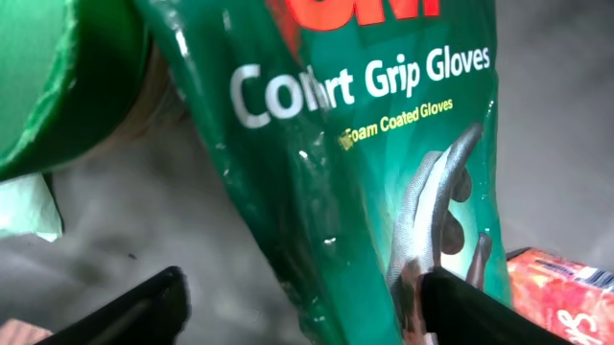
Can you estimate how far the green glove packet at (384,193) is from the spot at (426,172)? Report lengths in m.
It comes to 0.019 m.
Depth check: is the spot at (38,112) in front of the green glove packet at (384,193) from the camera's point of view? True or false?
True.
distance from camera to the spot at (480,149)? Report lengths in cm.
About 11.6 cm from the camera.
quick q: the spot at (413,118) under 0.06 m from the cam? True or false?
False.
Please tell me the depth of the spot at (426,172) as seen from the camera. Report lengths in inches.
It's roughly 4.0 in from the lens.
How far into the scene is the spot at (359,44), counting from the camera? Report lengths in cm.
7.6 cm.
